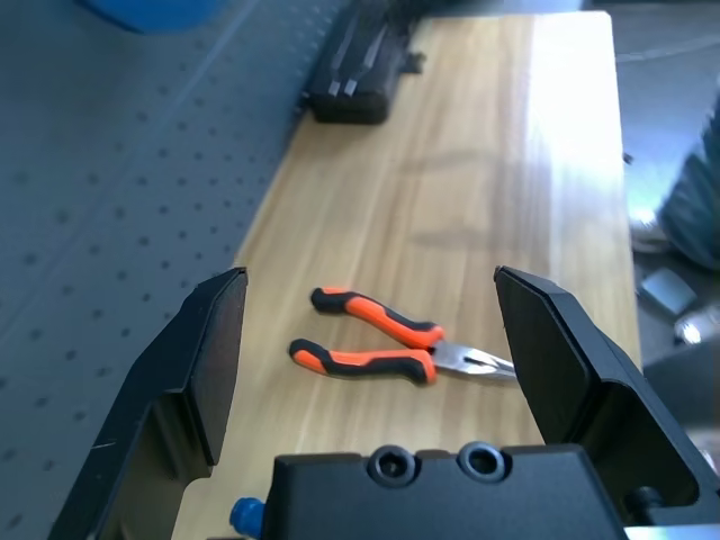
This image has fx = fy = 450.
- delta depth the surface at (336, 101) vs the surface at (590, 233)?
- about 9.9 cm
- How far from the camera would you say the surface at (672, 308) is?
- about 105.5 cm
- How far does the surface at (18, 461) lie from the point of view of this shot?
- about 18.6 cm
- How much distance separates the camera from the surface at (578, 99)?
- about 39.8 cm
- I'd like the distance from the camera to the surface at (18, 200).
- about 18.1 cm
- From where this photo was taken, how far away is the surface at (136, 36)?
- about 23.8 cm
